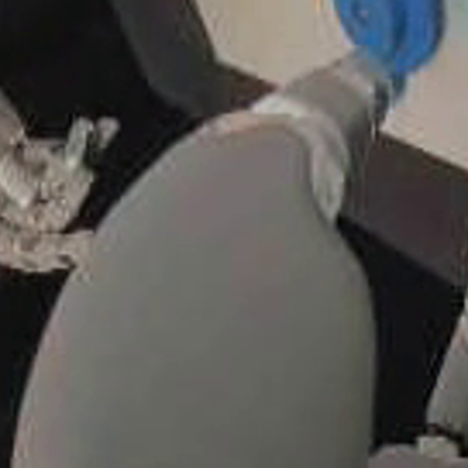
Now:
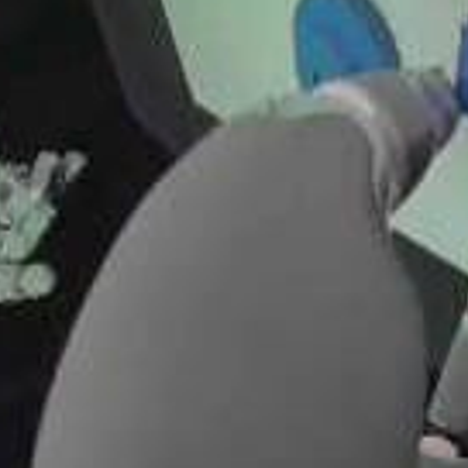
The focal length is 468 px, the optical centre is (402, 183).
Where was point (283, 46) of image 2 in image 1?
out of view
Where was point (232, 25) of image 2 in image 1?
out of view
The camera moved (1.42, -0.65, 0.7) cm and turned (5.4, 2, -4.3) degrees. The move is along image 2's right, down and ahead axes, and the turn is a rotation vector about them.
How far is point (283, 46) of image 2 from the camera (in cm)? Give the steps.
Same point in image 1: out of view, so can't triangulate
Estimated depth ~ 23.7 cm
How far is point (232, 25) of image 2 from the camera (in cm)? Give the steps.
Same point in image 1: out of view, so can't triangulate
Estimated depth ~ 26.9 cm
